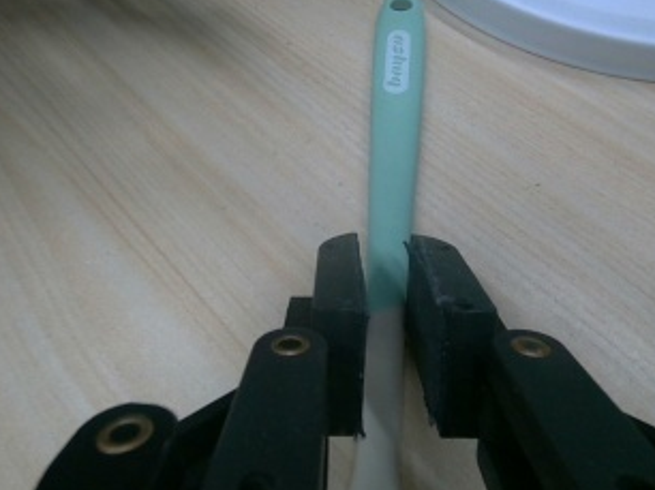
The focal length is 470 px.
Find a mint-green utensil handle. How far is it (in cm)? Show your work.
Location: (399, 56)
Opposite edges: (370, 149), (417, 152)
Apparent size = sqrt((417 - 370)^2 + (152 - 149)^2) = 47 px
Real size: about 1.3 cm
Distance = focal length * real size / apparent size = 470 * 1.3 / 47 = 13.0 cm
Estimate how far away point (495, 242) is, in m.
0.119
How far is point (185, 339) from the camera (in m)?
0.116
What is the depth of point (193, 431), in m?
0.058
